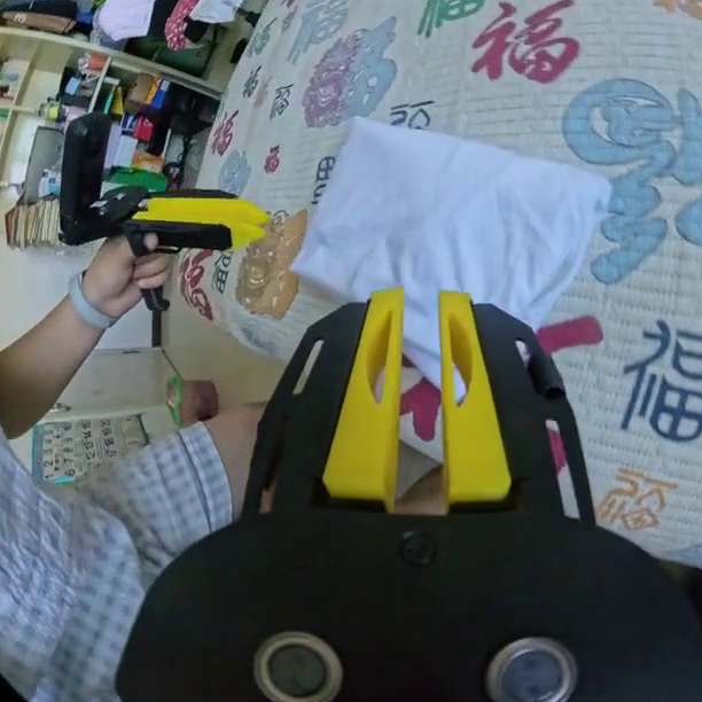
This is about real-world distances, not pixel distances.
The point at [592, 69] and the point at [306, 455] sit about 12.6 inches from each other.
By my estimate, the point at [592, 69] is 5.5 inches from the camera.
When the point at [450, 46] and the point at [180, 530] are compared by distance to the camera, the closer is the point at [450, 46].
The camera is separated from the point at [576, 92] by 6.2 inches.
